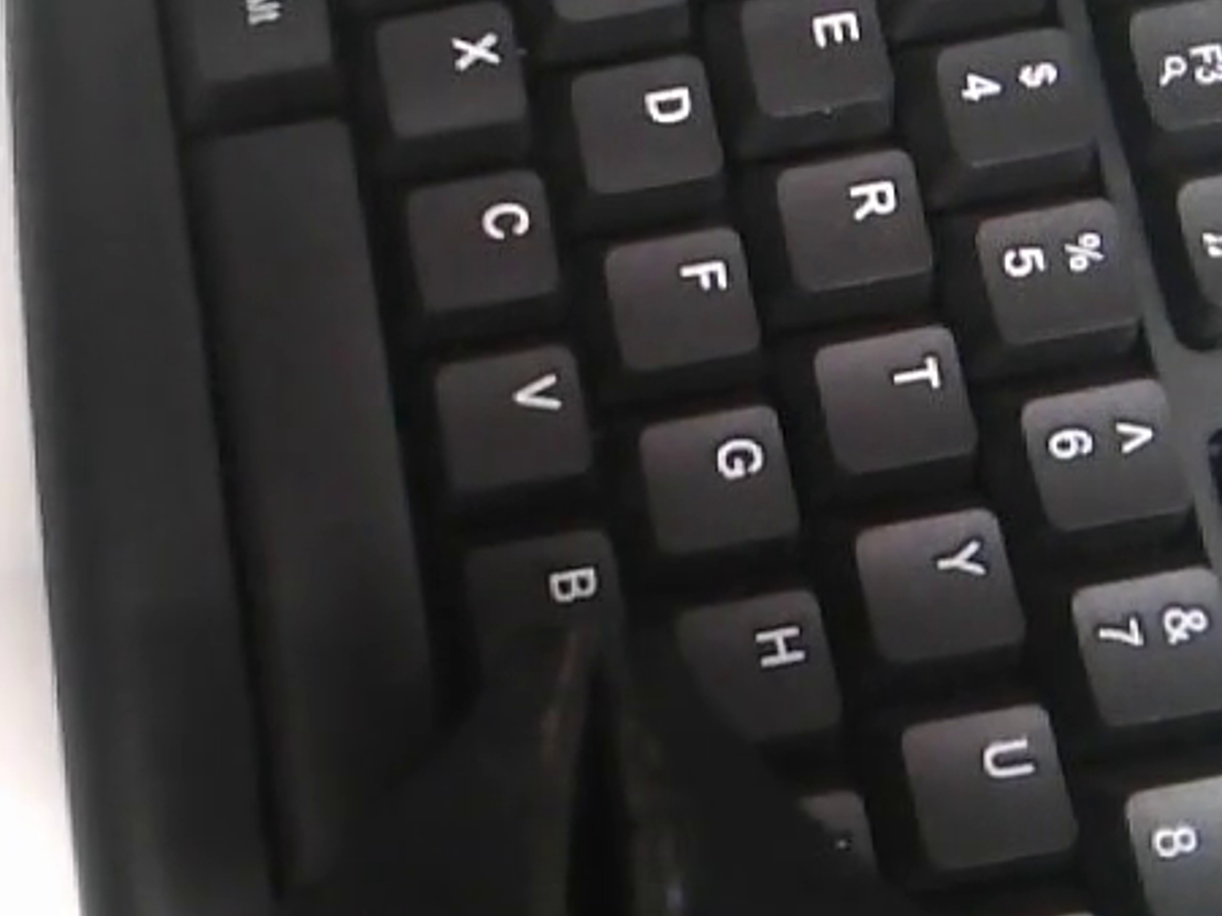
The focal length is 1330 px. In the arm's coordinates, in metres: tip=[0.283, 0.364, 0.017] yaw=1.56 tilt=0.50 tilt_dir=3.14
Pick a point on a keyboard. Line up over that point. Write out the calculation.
Keyboard: pixel (830, 253)
Where the gripper would land: (592, 780)
Gap right in the picture ≈ 0.023 m
Gap up in the picture ≈ 0.053 m
Picture right, in the arm's axes = (cos(yaw), sin(yaw)) = (cos(1.56), sin(1.56)) = (0.011, 1.000)
Picture up, in the arm's axes = (-sin(yaw), cos(yaw)) = (-1.000, 0.011)
Move = gap right * picture right + gap up * picture up = 0.023 * (0.011, 1.000) + 0.053 * (-1.000, 0.011) = (-0.053, 0.024) m
Goal = tip + move = (0.283, 0.364) + (-0.053, 0.024) = (0.230, 0.388) m
Distance to move = sqrt((-0.053)^2 + 0.024^2) = 0.058 m
Lined up before the move (within 0.02 m)? 0.058 >= 0.02, so no
